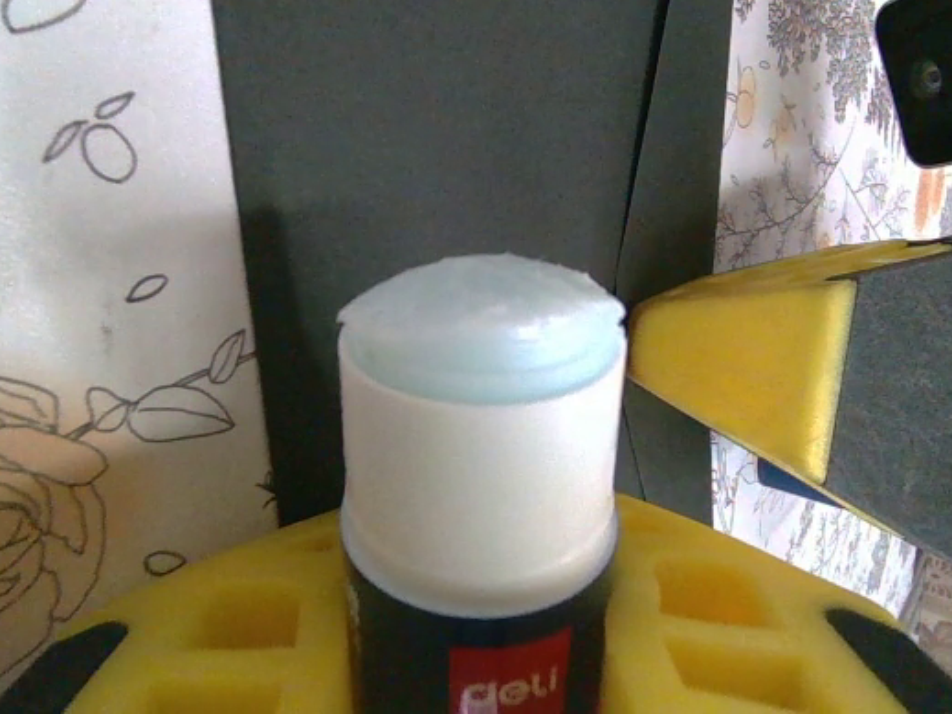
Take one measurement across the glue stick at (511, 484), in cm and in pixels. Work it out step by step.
Actual size: about 2.3 cm
Endpoints: (347, 484), (611, 484)
Apparent size = 611 - 347 = 264 px
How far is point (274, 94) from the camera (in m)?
0.079
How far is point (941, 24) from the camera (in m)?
0.158
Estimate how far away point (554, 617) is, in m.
0.058
